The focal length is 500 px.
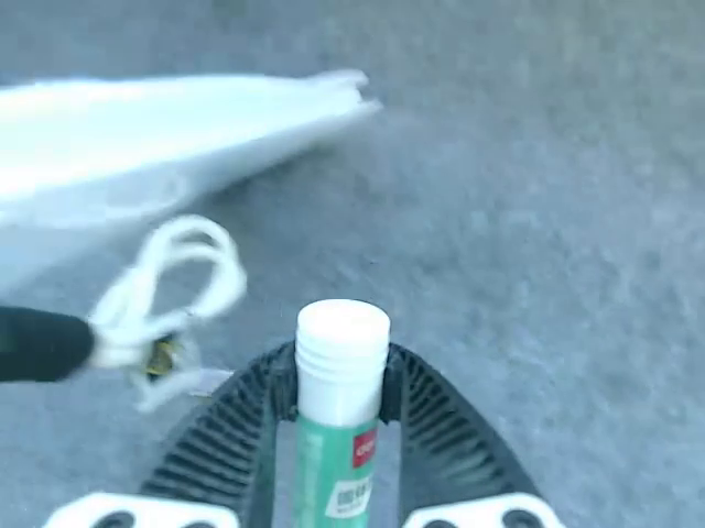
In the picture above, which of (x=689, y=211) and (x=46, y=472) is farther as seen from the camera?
(x=46, y=472)

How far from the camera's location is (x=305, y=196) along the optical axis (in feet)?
0.927

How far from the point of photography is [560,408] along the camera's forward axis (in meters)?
0.243

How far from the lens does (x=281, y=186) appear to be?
28.6 cm

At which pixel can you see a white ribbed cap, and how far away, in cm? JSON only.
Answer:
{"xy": [338, 407], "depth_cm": 11.5}

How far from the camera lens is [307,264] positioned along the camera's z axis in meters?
0.280

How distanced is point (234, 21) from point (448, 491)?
29.7 cm

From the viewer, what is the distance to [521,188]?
254mm

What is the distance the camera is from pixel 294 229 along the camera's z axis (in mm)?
283

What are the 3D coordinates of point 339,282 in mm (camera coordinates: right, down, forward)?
(-14, 10, 275)

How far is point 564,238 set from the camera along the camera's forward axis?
24.7 cm

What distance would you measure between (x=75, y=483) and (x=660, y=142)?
0.384 metres

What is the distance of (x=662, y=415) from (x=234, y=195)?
0.251 m

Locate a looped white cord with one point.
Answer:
(166,282)

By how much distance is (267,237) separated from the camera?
0.287 m

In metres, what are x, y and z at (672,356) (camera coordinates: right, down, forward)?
(0.143, 0.043, 0.233)

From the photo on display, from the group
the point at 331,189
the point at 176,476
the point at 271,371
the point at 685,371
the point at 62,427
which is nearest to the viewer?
the point at 176,476

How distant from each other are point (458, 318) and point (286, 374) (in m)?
0.156

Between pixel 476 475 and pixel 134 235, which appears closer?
pixel 476 475
